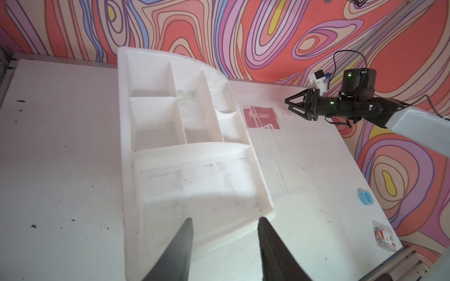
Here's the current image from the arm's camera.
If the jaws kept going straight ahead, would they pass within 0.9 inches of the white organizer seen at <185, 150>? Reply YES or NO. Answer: NO.
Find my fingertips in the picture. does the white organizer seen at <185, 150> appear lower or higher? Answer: Higher.
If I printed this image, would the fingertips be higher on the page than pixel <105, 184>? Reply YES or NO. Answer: NO.
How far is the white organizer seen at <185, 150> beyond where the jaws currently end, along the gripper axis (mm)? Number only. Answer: 98
